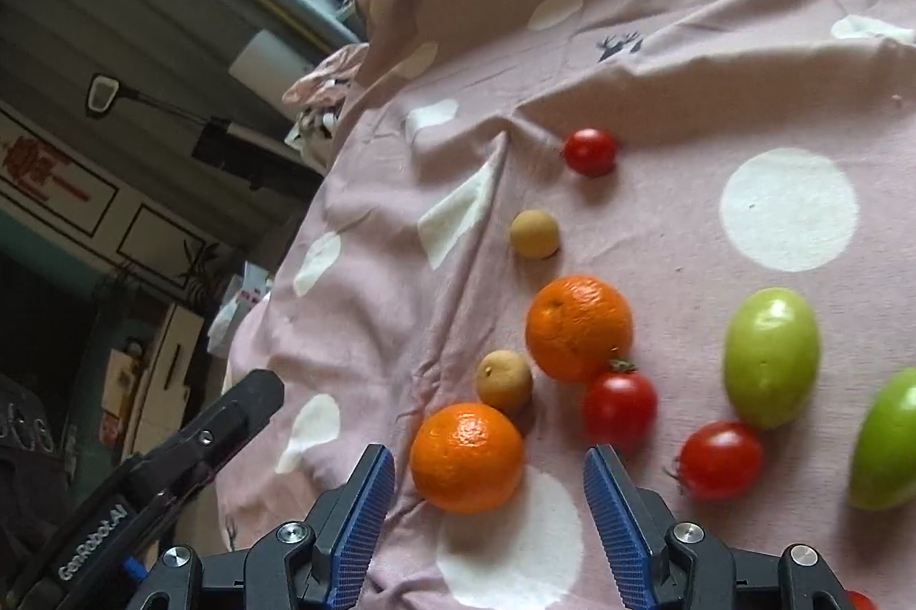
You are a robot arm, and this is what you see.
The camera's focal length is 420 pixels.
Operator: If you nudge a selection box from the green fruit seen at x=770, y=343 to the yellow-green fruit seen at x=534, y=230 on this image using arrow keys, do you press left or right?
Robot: left
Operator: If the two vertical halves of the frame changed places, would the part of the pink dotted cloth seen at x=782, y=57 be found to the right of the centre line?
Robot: no
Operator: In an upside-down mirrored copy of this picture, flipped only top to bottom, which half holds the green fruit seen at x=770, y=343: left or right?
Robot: right
